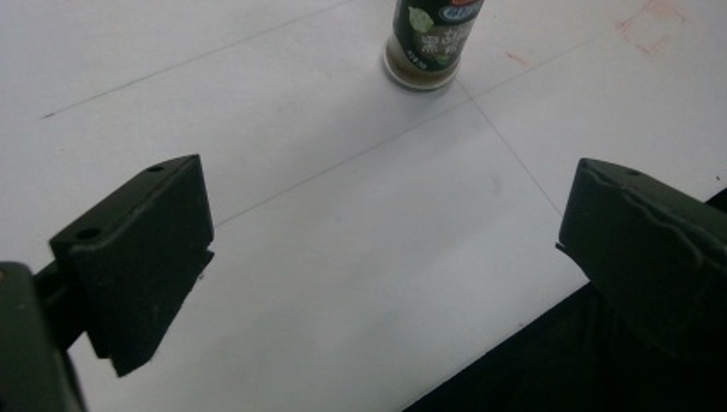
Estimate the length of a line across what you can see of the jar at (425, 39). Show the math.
True span ≈ 3.3 cm
Opposite edges: (394, 31), (462, 49)
Span in pixels = √((462 − 394)² + (49 − 31)²) = 70 px
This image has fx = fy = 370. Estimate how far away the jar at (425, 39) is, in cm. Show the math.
Depth = focal length × true span ÷ span in pixels = 370 × 3.3 ÷ 70 = 17.4 cm
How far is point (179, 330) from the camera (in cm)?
14.8
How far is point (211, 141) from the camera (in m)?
0.18
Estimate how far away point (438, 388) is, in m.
0.15
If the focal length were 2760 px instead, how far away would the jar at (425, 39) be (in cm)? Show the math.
Depth = focal length × true span ÷ span in pixels = 2760 × 3.3 ÷ 70 = 130.1 cm
